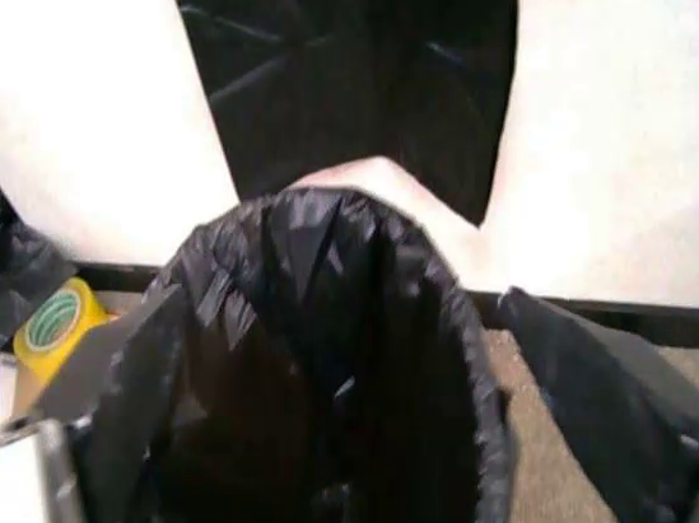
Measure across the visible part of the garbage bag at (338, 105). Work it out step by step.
Actual size ≈ 25.5 cm
Opposite edges: (210, 105), (506, 105)
Size in pixels = 506 − 210 = 296 px
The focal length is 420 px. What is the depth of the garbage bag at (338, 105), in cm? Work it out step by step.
Depth = focal length × actual size ÷ size in pixels = 420 × 25.5 ÷ 296 = 36.2 cm
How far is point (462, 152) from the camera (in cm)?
36.0
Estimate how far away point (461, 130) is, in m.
0.35
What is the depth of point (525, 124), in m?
0.40
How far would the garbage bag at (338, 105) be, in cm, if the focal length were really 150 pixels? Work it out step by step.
Depth = focal length × actual size ÷ size in pixels = 150 × 25.5 ÷ 296 = 12.9 cm
